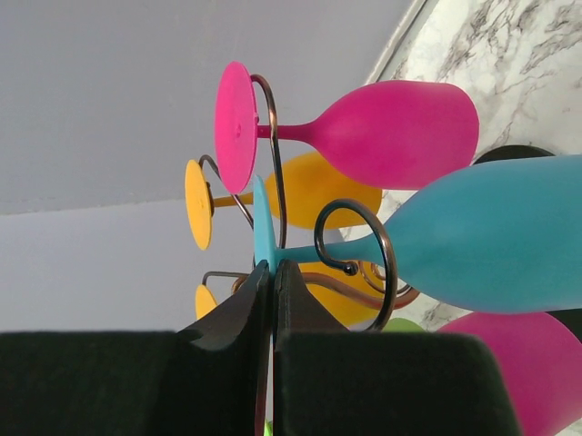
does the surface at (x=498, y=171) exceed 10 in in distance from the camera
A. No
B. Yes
A
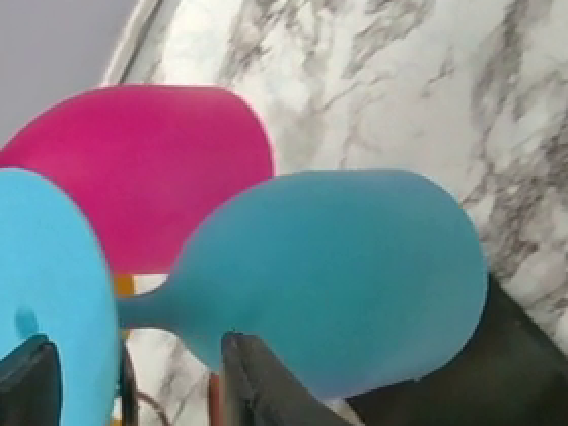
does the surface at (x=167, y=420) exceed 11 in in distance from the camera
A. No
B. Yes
B
